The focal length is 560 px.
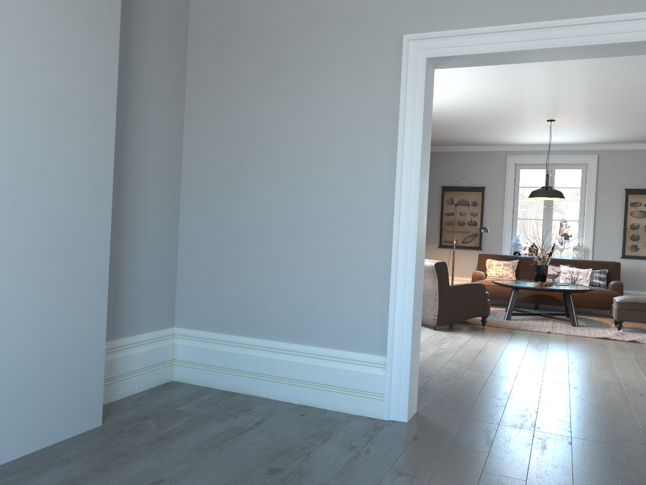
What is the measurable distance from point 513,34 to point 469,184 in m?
7.37

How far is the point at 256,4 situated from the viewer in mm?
3611

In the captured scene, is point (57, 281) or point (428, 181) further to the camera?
point (428, 181)

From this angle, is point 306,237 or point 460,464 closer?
point 460,464

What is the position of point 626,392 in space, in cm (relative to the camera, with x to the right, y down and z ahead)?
(221, 112, 409)

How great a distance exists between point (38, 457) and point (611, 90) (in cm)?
621

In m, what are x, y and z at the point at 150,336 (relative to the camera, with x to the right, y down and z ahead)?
(-1.11, 0.63, 3.60)

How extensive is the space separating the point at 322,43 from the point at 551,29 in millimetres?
1305

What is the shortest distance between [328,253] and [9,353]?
175 centimetres

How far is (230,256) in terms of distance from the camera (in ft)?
12.1

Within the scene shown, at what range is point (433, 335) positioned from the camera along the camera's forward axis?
6041mm

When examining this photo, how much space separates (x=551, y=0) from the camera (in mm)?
2913

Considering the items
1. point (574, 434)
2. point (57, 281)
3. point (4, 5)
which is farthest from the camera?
point (574, 434)

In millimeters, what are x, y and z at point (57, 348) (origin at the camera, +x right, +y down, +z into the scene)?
(-1242, 512, 2619)

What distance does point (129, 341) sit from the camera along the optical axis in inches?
135

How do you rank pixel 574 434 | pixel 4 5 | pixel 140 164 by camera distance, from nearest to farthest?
pixel 4 5, pixel 574 434, pixel 140 164

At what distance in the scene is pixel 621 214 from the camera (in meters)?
9.17

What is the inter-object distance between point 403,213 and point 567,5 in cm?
136

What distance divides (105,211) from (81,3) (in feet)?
3.26

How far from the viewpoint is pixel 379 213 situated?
3.27 metres

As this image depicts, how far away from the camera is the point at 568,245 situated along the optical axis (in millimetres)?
9523

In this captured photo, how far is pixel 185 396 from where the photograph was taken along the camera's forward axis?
11.3 feet

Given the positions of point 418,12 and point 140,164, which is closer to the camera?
point 418,12
